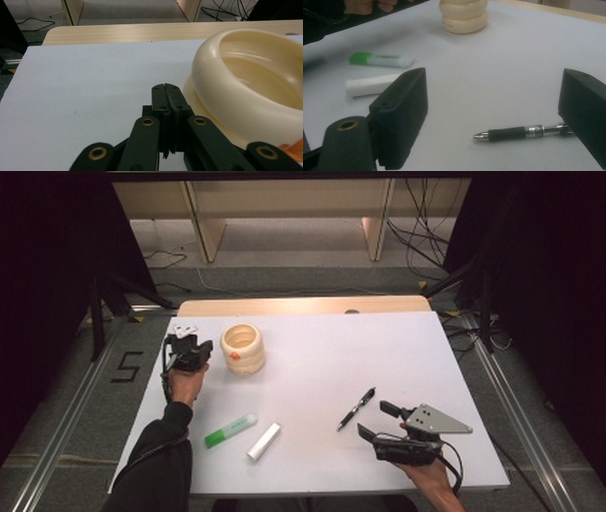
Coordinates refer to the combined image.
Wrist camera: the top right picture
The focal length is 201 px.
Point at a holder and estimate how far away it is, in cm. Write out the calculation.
Position in the image: (464, 4)
Opposite edges: (439, 4), (486, 4)
Span in pixels = 486 - 439 = 47 px
Real span ~ 9.5 cm
Distance = focal length * real span / span in pixels = 201 * 9.5 / 47 = 40.6 cm
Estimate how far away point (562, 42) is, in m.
0.367
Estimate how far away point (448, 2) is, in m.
0.390
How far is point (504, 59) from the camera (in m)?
0.337
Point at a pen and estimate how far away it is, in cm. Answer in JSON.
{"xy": [524, 132], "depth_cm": 20.7}
